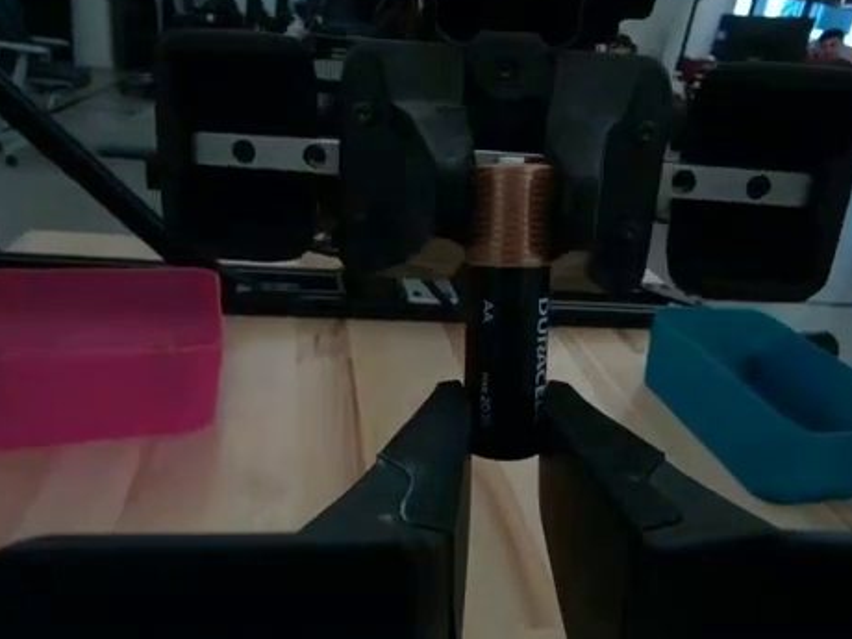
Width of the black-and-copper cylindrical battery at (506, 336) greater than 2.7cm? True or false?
false
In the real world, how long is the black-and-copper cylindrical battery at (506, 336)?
4.9cm
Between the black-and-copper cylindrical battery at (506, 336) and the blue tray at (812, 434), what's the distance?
36.5cm
